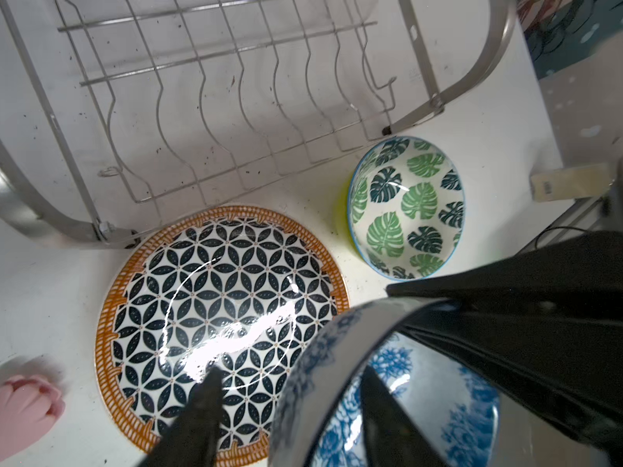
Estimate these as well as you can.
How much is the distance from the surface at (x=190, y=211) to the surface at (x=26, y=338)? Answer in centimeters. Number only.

15.6

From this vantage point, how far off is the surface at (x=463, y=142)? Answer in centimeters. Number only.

39.1

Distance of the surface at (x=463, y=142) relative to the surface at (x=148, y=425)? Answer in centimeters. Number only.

47.0

